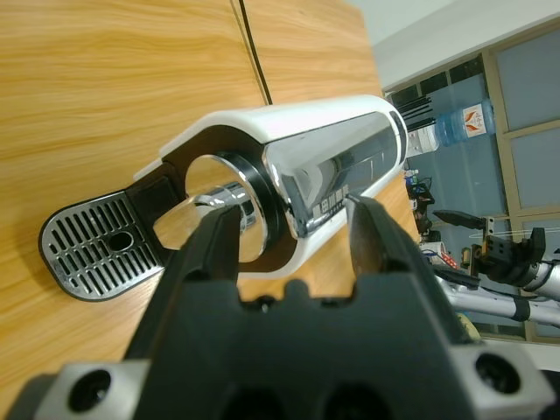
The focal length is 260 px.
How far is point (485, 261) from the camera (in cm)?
41.1
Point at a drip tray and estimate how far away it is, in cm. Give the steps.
Location: (98, 254)
Edges: (73, 205), (120, 293)
Apparent span = sqrt((120 - 73)^2 + (293 - 205)^2) = 100 px
True span: about 8.3 cm
Distance = focal length * true span / apparent span = 260 * 8.3 / 100 = 21.6 cm
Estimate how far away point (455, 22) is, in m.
1.802
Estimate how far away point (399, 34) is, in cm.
201.3
